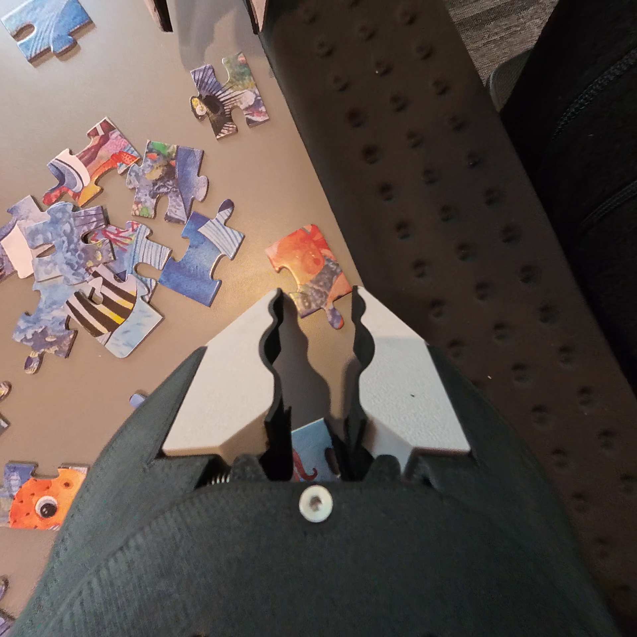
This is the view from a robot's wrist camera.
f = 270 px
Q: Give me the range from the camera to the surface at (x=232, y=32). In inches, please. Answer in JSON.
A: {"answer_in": 6.5}
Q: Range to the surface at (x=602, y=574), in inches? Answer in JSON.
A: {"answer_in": 4.8}
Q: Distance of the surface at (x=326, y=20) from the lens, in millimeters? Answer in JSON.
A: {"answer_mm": 144}
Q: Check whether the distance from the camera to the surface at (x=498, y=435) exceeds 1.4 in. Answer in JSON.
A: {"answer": true}
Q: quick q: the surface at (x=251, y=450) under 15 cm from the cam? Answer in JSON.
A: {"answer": true}
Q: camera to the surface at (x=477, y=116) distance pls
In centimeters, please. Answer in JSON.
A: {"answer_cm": 13.9}
